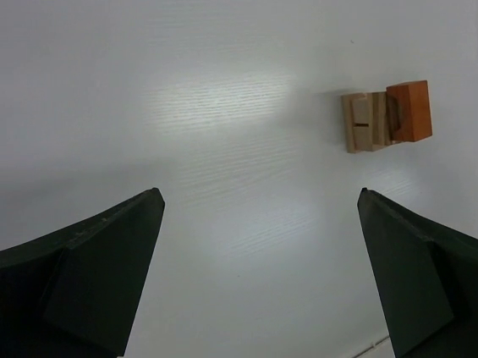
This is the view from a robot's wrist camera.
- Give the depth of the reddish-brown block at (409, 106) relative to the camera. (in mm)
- Roughly 337 mm.
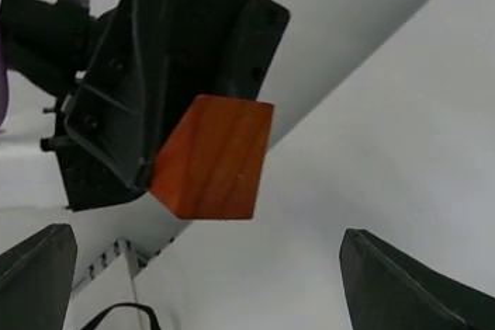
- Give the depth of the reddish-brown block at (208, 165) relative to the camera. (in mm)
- Roughly 182 mm.
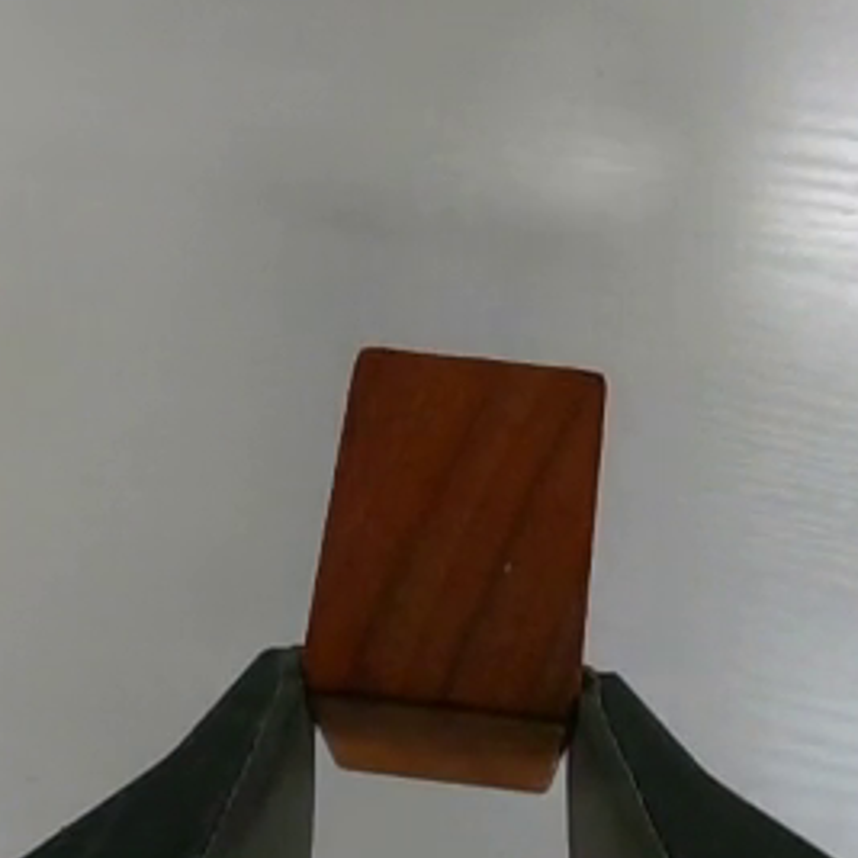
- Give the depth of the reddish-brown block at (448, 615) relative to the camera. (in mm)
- Roughly 135 mm.
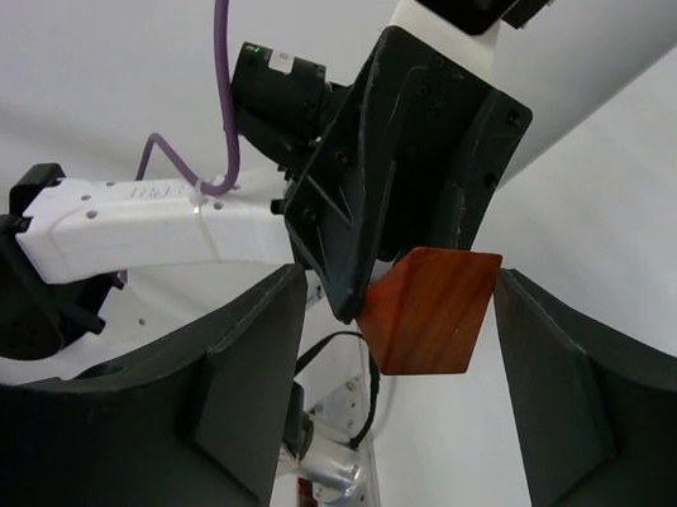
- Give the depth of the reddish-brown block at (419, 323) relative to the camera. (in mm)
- Roughly 146 mm.
